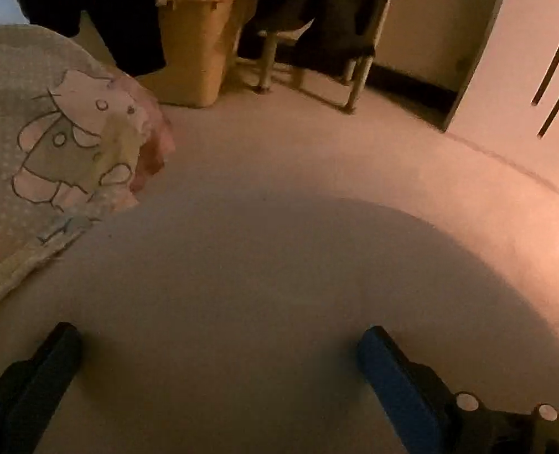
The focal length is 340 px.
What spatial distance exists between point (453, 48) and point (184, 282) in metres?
1.467

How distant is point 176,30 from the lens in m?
0.771

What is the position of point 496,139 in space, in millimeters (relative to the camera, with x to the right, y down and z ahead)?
(939, -368, 1199)

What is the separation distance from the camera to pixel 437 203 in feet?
3.112

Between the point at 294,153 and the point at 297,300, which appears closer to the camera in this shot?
the point at 297,300

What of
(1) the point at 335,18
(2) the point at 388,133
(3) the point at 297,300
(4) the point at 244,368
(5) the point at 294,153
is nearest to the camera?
(4) the point at 244,368

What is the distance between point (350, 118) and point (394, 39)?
0.439 meters

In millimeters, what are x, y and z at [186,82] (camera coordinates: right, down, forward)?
(-259, -428, 910)

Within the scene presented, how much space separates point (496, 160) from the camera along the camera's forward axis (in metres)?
1.224

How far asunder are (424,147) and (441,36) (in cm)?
49.8

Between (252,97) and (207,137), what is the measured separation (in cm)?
27.7

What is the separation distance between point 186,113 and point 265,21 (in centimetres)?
37.8

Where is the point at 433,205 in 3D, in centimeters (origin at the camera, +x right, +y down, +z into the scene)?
(46.2, -6.3, 93.8)

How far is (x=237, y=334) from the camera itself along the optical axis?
12.1cm

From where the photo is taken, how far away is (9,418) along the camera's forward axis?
0.050 m

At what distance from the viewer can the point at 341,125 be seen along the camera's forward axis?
108.2cm

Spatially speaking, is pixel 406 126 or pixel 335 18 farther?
pixel 406 126

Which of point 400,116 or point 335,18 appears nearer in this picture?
point 335,18

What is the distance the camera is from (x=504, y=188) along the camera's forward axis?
1.112 metres

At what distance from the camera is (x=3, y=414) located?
5.0 cm

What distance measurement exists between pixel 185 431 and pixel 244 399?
0.076 feet

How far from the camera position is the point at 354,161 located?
97.6 cm

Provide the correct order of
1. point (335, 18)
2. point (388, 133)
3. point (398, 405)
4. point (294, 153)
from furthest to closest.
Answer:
point (388, 133), point (294, 153), point (335, 18), point (398, 405)
